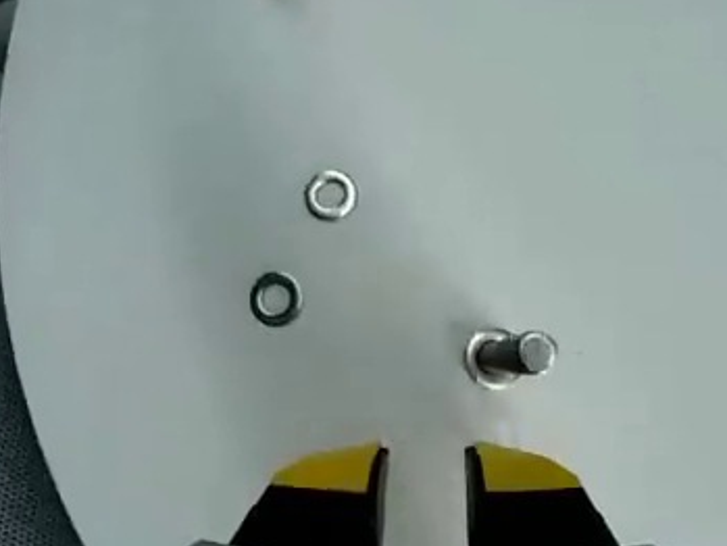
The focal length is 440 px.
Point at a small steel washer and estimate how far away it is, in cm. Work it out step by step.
Position in the image: (273, 280)
Edge pixels: (276, 271), (276, 326)
Size in the image = 326 − 271 = 55 px
Real size ≈ 1.9 cm
Distance from the camera = focal length × real size / size in the image = 440 × 1.9 / 55 = 15.2 cm
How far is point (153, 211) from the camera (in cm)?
15.8
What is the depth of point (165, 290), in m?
0.150
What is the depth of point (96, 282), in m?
0.151
